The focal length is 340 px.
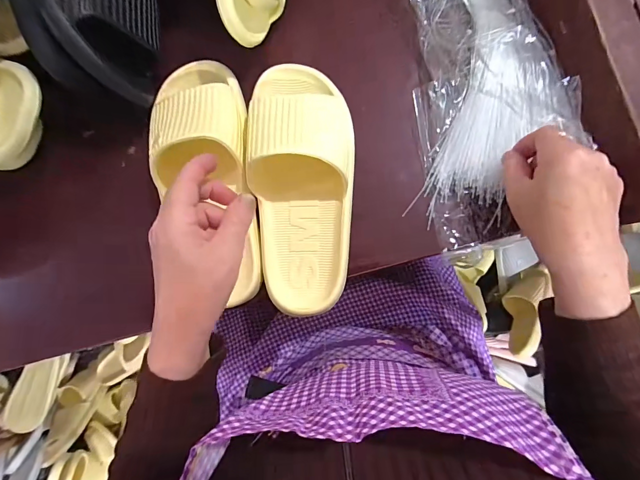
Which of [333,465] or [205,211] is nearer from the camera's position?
[333,465]

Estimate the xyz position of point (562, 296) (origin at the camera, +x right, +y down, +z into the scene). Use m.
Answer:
(0.195, 0.045, 0.275)

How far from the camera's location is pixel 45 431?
96.8cm

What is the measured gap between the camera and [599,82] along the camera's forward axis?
0.953 feet

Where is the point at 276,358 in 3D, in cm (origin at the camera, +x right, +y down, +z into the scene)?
(-6.5, 17.6, 50.8)

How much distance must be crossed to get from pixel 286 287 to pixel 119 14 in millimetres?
300

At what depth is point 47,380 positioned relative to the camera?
0.965 meters

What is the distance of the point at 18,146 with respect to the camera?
336 millimetres

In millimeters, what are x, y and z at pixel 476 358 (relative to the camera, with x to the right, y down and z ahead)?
(207, 156, 451)

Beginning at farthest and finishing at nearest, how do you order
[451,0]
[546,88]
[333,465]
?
1. [451,0]
2. [546,88]
3. [333,465]

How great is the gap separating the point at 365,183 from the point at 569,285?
20.6cm

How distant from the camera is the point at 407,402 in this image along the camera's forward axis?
0.203 meters

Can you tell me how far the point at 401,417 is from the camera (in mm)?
182

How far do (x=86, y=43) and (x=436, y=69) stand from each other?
328 millimetres

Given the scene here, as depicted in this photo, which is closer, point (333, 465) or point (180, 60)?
point (333, 465)

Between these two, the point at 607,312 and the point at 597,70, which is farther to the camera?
the point at 597,70

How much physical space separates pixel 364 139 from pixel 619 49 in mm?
223

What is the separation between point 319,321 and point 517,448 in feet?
1.233

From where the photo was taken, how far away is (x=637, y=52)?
277 mm

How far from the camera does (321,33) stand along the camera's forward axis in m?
0.386

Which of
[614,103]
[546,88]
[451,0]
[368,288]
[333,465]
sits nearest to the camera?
[333,465]

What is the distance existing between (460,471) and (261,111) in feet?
1.026

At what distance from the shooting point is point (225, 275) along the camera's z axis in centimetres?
24.5
